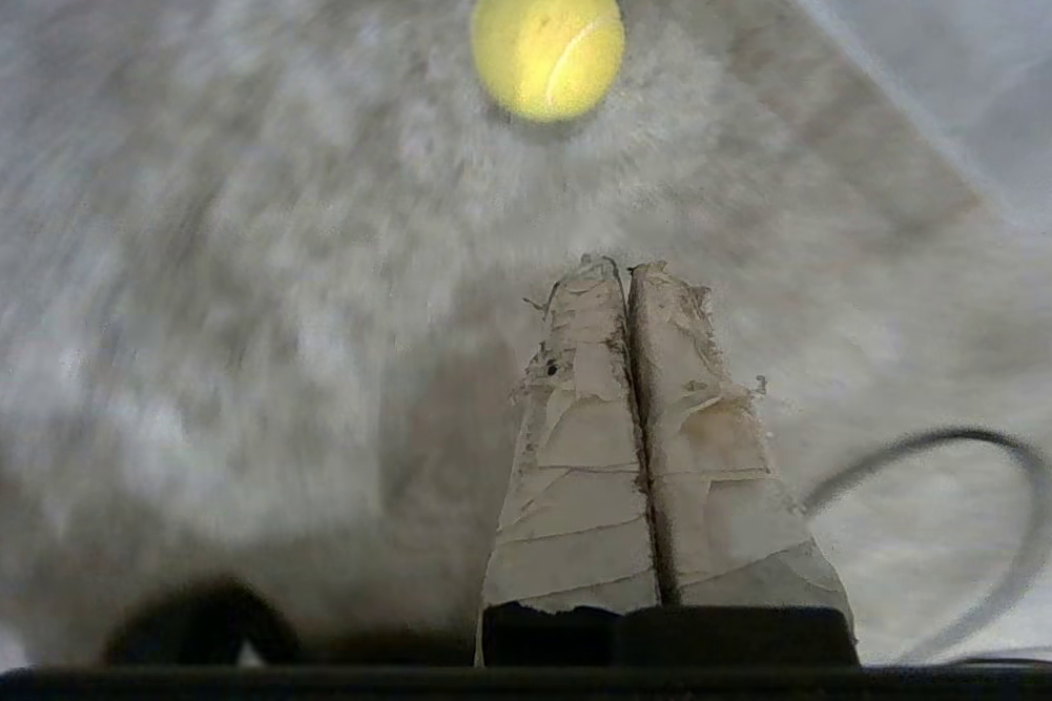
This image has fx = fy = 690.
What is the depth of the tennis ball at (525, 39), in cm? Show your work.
Actual size ≈ 6.4 cm
Opposite edges: (471, 43), (626, 33)
Size in pixels = √((626 - 471)² + (43 - 33)²) = 155 px
Distance = focal length × actual size / size in pixels = 690 × 6.4 / 155 = 28.5 cm
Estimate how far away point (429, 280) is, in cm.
38.1
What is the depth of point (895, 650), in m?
0.575
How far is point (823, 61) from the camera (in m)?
0.329
